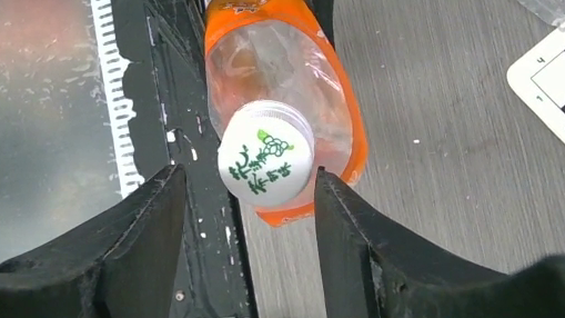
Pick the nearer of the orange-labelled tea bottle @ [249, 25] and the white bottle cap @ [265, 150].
the white bottle cap

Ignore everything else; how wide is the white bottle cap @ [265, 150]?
2.9 centimetres

